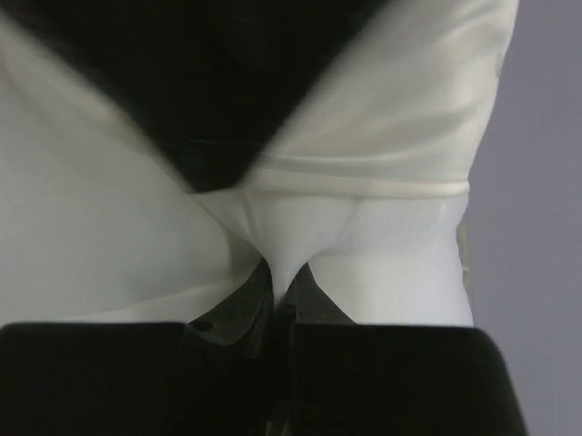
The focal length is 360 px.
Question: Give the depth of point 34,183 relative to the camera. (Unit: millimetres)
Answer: That's 138 millimetres.

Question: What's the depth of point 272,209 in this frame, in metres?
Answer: About 0.142 metres from the camera.

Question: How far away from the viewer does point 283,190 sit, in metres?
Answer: It's about 0.144 metres away.

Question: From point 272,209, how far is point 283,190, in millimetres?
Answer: Close to 9 millimetres.

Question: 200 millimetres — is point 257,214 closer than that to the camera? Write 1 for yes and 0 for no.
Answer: 1

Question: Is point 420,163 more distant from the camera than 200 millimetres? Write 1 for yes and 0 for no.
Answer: 0

